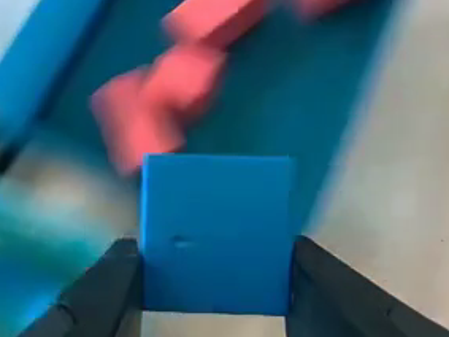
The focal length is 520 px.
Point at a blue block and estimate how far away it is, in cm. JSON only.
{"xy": [216, 234], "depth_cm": 9.7}
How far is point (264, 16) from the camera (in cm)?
34.5
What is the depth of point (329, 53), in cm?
33.1
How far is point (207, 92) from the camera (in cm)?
30.5
